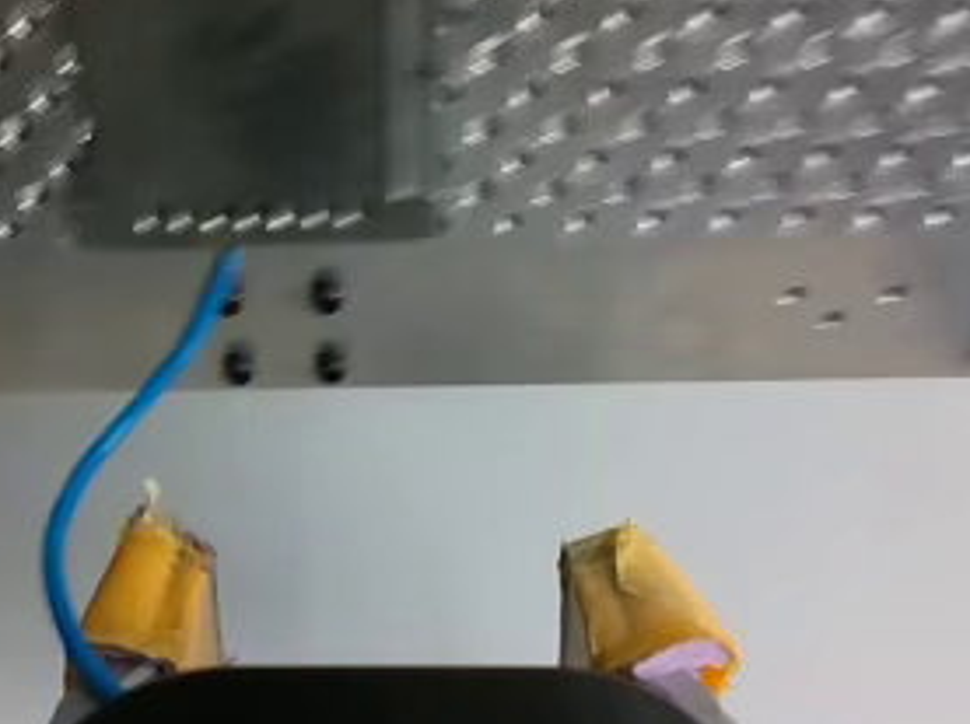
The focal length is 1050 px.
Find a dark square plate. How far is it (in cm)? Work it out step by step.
Position in the image: (243, 117)
Edges: (86, 108), (425, 98)
Size in the image = sqrt((425 - 86)**2 + (108 - 98)**2) = 339 px
Real size ~ 8.6 cm
Depth = focal length * real size / size in the image = 1050 * 8.6 / 339 = 26.6 cm
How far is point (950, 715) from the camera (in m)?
0.54
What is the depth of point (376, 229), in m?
0.30
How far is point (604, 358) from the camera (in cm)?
33.8
